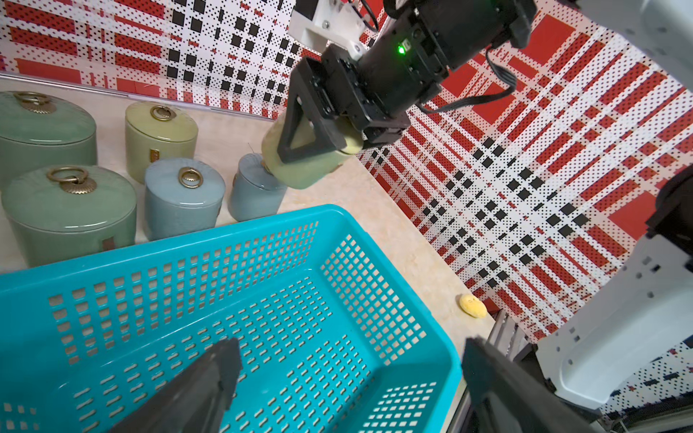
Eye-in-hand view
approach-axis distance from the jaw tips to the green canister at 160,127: 0.271 meters
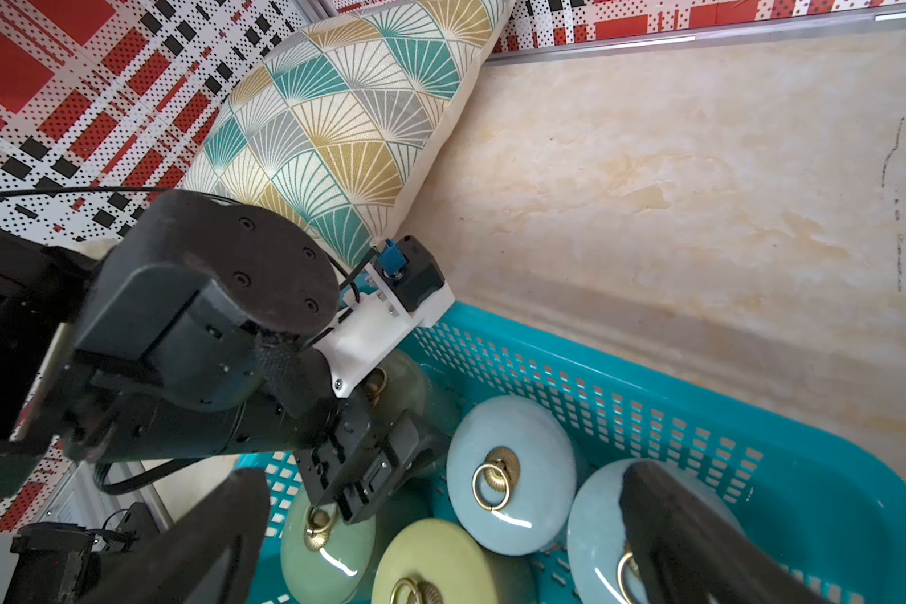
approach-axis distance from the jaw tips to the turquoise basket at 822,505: 0.048 meters
